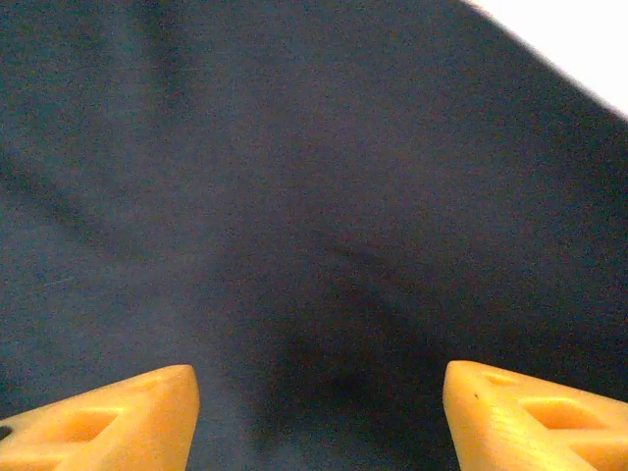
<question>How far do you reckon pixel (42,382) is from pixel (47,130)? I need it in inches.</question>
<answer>3.9in</answer>
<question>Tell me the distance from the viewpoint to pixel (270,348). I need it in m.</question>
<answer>0.132m</answer>
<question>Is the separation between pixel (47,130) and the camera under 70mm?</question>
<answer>no</answer>
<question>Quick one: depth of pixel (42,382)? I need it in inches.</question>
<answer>5.5in</answer>
